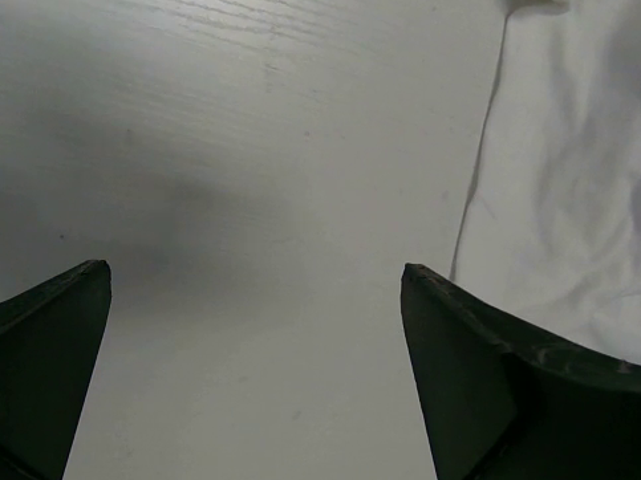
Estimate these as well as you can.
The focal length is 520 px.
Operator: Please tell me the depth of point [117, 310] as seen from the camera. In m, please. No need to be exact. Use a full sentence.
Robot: The distance between the lens and point [117, 310] is 0.24 m.
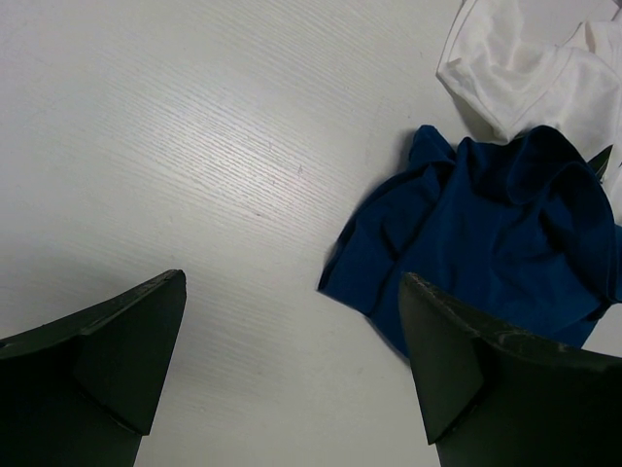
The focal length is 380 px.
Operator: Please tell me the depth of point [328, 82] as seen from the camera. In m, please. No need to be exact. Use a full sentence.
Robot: The distance between the lens and point [328, 82] is 0.33 m.
